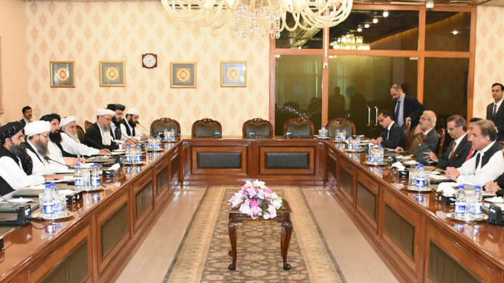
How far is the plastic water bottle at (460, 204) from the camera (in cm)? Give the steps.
Edge pixels: (460, 185), (460, 219)
Physical size ≈ 20.5 cm
Apparent size = 219 - 185 = 34 px
Focal length ≈ 610 px
Depth = focal length × physical size / apparent size = 610 × 20.5 / 34 = 367.8 cm
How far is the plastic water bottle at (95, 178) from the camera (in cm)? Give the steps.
Edge pixels: (95, 164), (95, 189)
Physical size ≈ 20.6 cm
Apparent size = 189 - 164 = 25 px
Depth = focal length × physical size / apparent size = 610 × 20.6 / 25 = 502.6 cm
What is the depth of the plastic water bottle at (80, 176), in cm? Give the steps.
Edge pixels: (80, 163), (81, 189)
Physical size ≈ 20.3 cm
Apparent size = √((81 - 80)² + (189 - 163)²) = 26 px
Depth = focal length × physical size / apparent size = 610 × 20.3 / 26 = 476.3 cm
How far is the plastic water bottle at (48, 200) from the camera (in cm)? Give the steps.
Edge pixels: (47, 182), (49, 215)
Physical size ≈ 19.9 cm
Apparent size = √((49 - 47)² + (215 - 182)²) = 33 px
Depth = focal length × physical size / apparent size = 610 × 19.9 / 33 = 367.8 cm
